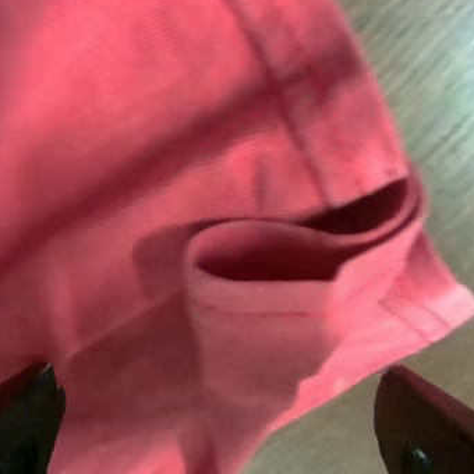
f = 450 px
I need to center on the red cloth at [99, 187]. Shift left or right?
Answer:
left
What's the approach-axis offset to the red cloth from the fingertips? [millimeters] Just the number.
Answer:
13
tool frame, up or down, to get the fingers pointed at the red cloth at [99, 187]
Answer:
up
